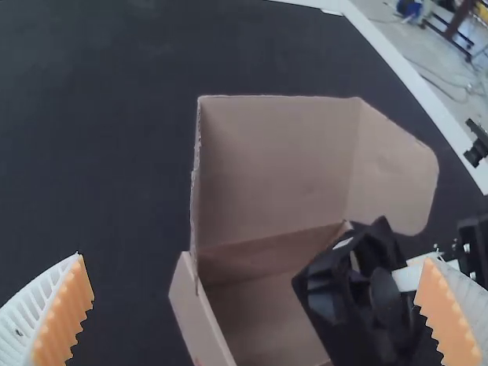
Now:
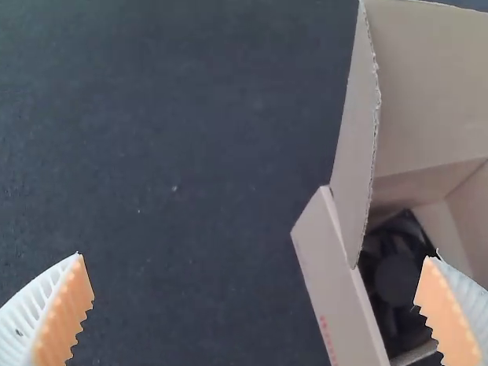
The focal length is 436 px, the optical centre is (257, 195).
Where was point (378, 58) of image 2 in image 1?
[221, 147]
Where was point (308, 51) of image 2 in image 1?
[188, 145]
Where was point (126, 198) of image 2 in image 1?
[39, 264]
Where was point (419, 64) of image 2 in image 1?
[258, 148]
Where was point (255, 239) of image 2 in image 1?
[140, 299]
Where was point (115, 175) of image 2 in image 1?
[31, 245]
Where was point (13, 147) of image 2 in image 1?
out of view
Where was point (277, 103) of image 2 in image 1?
[158, 190]
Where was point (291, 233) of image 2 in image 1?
[168, 295]
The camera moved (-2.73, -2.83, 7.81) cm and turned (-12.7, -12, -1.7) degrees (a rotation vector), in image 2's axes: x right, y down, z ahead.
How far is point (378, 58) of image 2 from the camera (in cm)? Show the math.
In image 1: (221, 147)
Lens distortion: too large to triangulate
Depth by eye ≈ 23.0 cm
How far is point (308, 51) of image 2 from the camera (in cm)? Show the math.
In image 1: (188, 145)
Lens distortion: too large to triangulate
Depth by eye ≈ 45.2 cm
